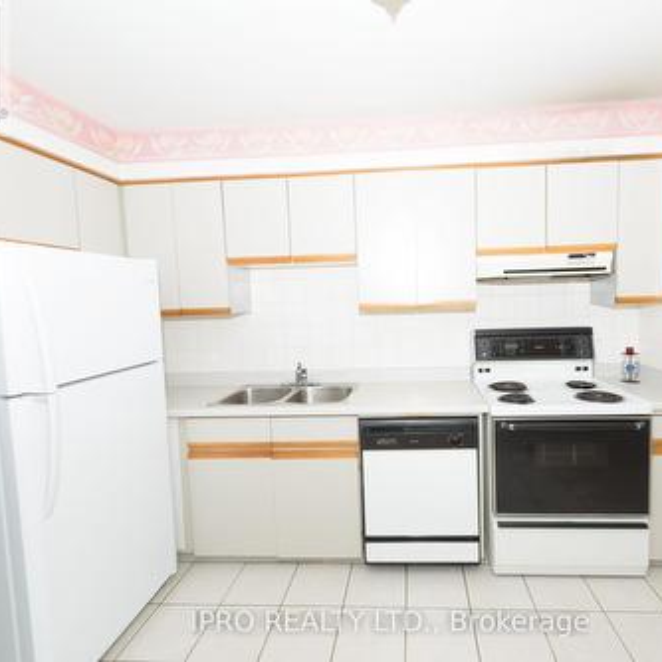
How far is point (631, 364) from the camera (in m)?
2.63
